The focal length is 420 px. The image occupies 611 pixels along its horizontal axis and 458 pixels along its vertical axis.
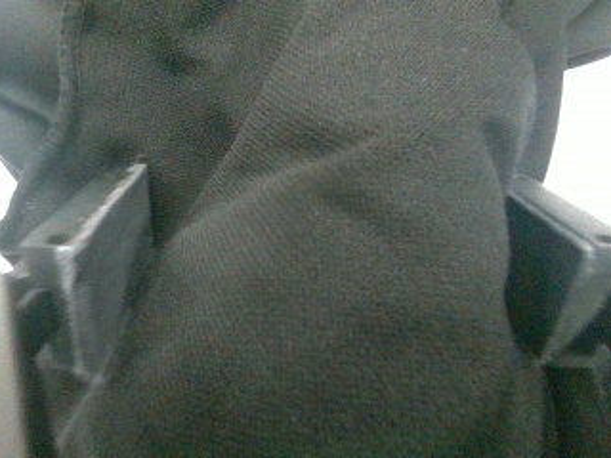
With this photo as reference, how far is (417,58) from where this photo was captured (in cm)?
6.3

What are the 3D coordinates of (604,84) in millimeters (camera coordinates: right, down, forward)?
(107, -52, 155)

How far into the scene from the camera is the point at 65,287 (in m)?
0.058

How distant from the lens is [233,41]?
7.5cm

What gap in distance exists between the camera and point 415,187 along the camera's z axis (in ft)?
0.192

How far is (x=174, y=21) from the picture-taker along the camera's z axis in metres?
0.075

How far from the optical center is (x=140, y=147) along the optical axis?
0.263ft

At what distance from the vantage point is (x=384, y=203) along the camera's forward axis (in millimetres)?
58

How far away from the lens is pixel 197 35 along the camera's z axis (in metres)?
0.075

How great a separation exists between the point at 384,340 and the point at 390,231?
0.014 metres

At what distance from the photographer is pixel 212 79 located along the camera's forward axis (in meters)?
0.077

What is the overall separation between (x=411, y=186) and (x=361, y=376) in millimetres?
26

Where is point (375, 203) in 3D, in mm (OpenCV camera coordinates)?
(9, -4, 58)

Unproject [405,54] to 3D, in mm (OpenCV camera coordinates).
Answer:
(15, -26, 63)
